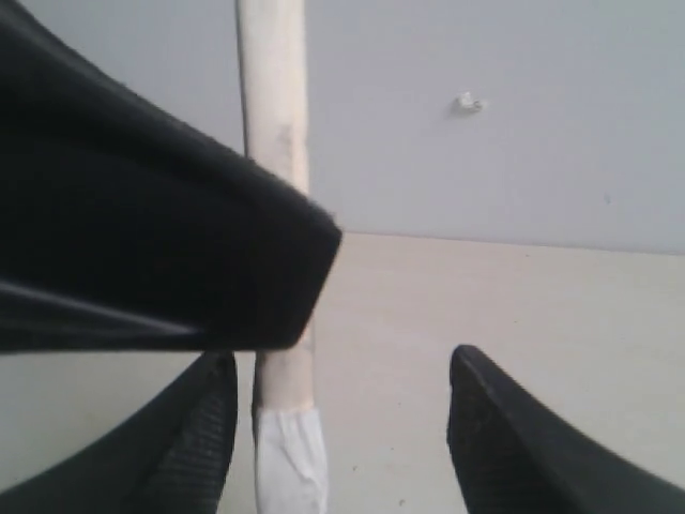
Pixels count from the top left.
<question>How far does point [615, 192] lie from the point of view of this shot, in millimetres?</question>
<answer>362 millimetres</answer>
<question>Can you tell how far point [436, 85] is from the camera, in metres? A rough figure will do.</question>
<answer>0.38 metres</answer>
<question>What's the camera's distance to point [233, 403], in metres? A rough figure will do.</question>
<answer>0.11 metres</answer>
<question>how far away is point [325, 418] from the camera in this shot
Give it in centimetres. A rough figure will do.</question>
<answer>36 centimetres</answer>
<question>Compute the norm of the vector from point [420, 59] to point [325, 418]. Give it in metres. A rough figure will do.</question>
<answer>0.26 metres</answer>
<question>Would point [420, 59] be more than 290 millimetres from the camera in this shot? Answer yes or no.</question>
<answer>Yes</answer>
